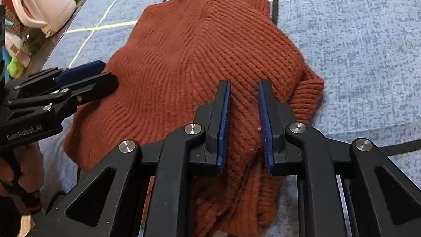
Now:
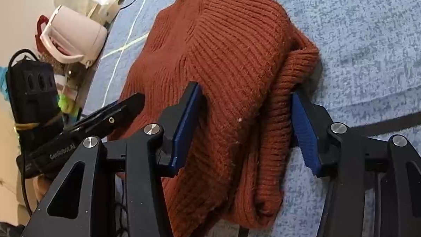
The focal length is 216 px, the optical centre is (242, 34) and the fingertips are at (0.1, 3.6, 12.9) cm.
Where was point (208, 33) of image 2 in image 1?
[214, 43]
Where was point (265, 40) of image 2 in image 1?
[278, 66]
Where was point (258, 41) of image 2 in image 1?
[271, 65]
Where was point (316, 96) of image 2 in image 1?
[315, 122]
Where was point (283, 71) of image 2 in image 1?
[294, 98]
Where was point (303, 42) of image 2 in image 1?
[309, 73]
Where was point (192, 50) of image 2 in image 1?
[198, 57]
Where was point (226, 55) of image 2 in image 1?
[236, 70]
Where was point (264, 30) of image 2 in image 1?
[277, 56]
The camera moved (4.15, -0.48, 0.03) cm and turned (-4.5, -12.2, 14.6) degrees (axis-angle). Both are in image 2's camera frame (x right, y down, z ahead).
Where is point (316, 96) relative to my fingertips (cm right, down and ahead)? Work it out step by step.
Match in image 1: (315, 122)
Lens distortion: too large to triangulate
Depth by eye ≈ 11.2 cm
Right of the camera ≈ 4.2 cm
Down from the camera ≈ 3.5 cm
Offset = (right, down, depth) - fingertips = (4.2, 3.5, 11.2) - (0.1, 3.6, 12.9) = (4.1, -0.1, -1.7) cm
If I closed now, would that point be between the fingertips? maybe
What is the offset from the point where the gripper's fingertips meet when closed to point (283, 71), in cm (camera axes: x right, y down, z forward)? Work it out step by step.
Match in image 1: (294, 98)
Lens distortion: small
Without the rotation = (294, 98) rotated by (4.5, 12.2, -14.6) degrees = (358, 63)
Parallax in x = 358 - 283 = 75 px
Pixels from centre = 358 - 242 = 116 px
Depth = (focal length × move right - pixels from centre × move ahead) / parallax = (216 × 4.15 - 116 × 0.03) / 75 = (896.4 - 3.48) / 75 = 892.92 / 75 = 11.9 cm
Right of the camera = (x - centre x) × depth / focal length = (283 - 242) × 11.9 / 216 = 2.3 cm
Down from the camera = (y - centre y) × depth / focal length = (71 - 34) × 11.9 / 216 = 2.0 cm
Offset = (right, down, depth) - fingertips = (2.3, 2.0, 11.9) - (0.1, 3.6, 12.9) = (2.2, -1.6, -1.0) cm
If I closed now, would that point be between the fingertips? maybe
